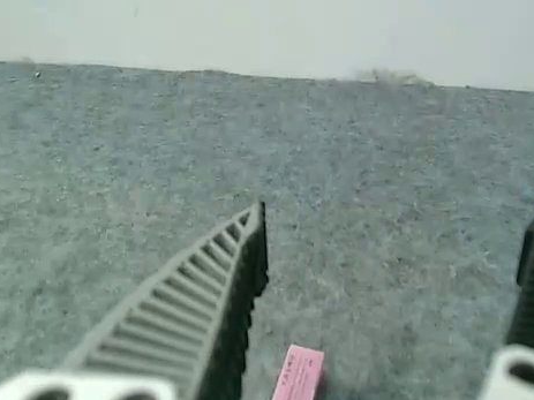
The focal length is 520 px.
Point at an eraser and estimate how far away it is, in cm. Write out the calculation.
Location: (299, 376)
Edges: (280, 373), (319, 384)
Span in pixels = √((319 - 280)² + (384 - 373)²) = 41 px
Actual span ≈ 1.5 cm
Distance = focal length · actual span / span in pixels = 520 · 1.5 / 41 = 19.0 cm
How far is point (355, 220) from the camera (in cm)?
28.5
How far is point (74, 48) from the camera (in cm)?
48.7
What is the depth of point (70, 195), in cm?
30.0
